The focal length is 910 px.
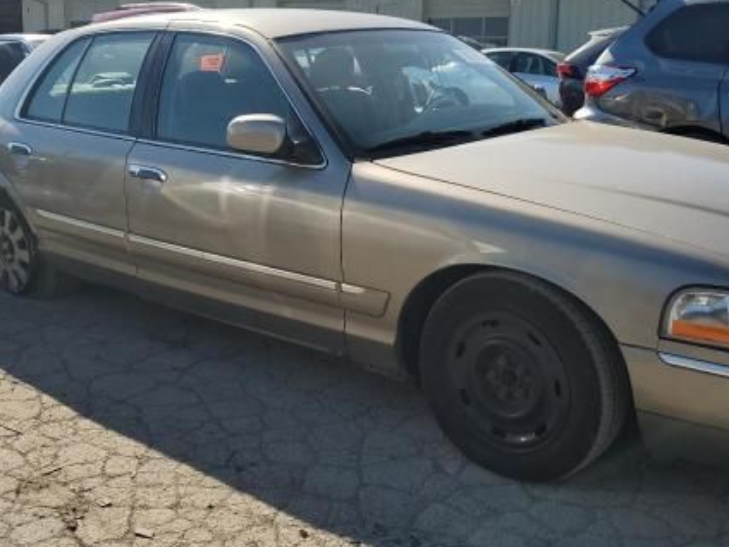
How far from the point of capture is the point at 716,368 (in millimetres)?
2496

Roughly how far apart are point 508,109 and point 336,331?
129 centimetres

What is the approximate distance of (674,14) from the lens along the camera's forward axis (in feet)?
19.2

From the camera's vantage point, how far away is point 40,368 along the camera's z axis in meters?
4.16

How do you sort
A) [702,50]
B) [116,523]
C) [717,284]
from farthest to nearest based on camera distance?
[702,50] > [116,523] > [717,284]

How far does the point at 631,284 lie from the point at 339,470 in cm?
123

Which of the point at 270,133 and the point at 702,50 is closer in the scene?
the point at 270,133

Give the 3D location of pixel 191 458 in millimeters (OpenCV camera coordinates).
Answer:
(-607, 652, 3315)

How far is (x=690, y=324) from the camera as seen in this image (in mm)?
2525

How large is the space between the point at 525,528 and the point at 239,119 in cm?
174

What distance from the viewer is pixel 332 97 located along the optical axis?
353cm

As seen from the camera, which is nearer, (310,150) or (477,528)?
(477,528)

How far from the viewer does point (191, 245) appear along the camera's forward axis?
12.5ft

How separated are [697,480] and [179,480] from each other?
1737mm

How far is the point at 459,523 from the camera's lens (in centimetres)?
281

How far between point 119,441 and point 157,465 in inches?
10.4

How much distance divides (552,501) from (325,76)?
183cm

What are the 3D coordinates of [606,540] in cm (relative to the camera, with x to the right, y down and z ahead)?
(72, 79, 269)

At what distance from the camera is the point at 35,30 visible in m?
27.0

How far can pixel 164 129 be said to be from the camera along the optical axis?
156 inches

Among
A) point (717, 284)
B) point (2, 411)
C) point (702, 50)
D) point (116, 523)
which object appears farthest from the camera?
point (702, 50)

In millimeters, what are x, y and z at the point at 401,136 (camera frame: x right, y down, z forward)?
(142, -523, 3470)

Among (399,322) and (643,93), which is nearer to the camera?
(399,322)
